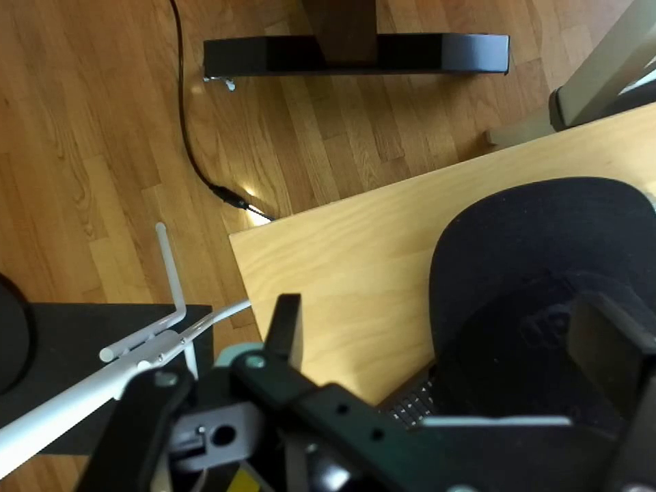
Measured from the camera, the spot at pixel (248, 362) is 11.4 cm away.
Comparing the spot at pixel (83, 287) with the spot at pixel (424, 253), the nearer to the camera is the spot at pixel (424, 253).
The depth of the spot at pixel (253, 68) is 106.8 cm.
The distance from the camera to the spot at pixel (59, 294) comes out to 129.9 cm.
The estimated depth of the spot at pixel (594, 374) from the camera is 14.2 cm.
